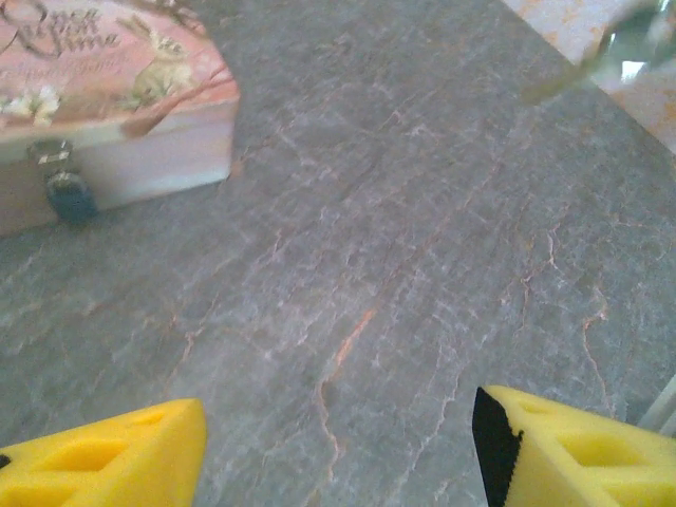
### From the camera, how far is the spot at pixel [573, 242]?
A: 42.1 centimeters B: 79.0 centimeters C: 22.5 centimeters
A

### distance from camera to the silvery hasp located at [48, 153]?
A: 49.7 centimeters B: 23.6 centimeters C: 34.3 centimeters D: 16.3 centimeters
B

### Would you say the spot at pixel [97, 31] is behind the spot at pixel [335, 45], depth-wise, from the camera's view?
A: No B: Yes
A

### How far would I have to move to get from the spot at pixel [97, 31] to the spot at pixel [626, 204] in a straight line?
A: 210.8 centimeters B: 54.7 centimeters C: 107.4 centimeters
B

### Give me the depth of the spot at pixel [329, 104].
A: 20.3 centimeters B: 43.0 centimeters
B

